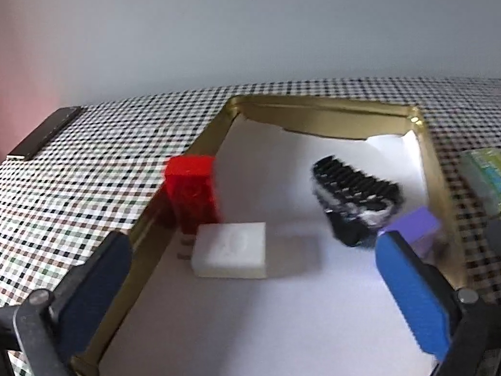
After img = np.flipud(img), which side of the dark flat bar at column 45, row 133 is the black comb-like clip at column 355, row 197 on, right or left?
right
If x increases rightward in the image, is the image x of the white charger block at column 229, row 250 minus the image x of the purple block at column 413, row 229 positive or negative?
negative
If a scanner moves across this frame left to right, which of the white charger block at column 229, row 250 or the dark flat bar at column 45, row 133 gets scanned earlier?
the dark flat bar
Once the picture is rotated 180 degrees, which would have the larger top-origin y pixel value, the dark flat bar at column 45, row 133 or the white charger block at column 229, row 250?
the dark flat bar
